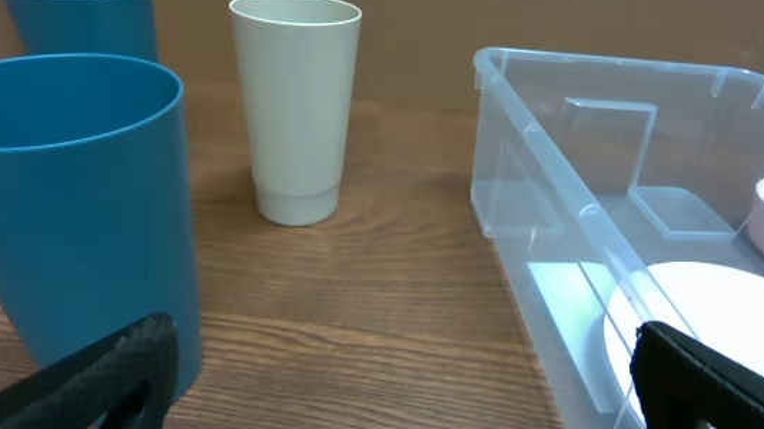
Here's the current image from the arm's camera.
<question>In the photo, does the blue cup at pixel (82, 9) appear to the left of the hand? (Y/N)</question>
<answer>Y</answer>
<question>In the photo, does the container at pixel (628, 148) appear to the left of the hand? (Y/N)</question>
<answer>N</answer>
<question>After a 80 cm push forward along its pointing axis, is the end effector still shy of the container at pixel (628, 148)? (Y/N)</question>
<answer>N</answer>
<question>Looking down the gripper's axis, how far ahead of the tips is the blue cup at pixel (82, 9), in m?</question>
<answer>0.235 m</answer>
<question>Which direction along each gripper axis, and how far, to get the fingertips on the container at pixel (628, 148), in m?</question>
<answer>right by 0.210 m, down by 0.101 m, forward by 0.337 m</answer>
